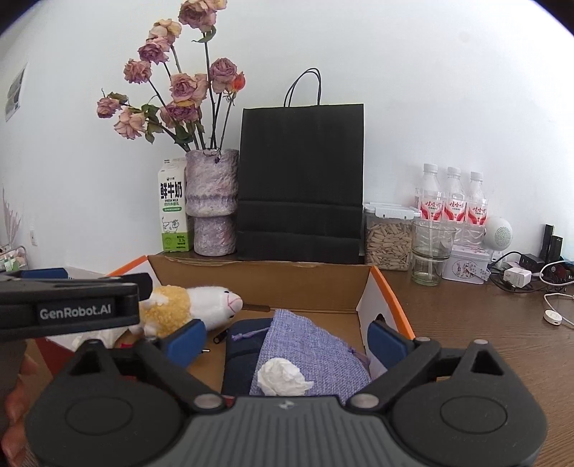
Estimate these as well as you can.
The range from the camera to the point at 182,382 is 6.2 centimeters.
In the depth comparison of the point at 460,338 and the point at 451,283, the closer one is the point at 460,338.
Comparing the point at 288,40 with the point at 81,368, the object at greater depth is the point at 288,40.
In this image, the depth of the point at 79,294 is roughly 8.6 centimeters.
Taking depth into account, the point at 460,338 and the point at 441,184 are 36.9 centimeters apart.
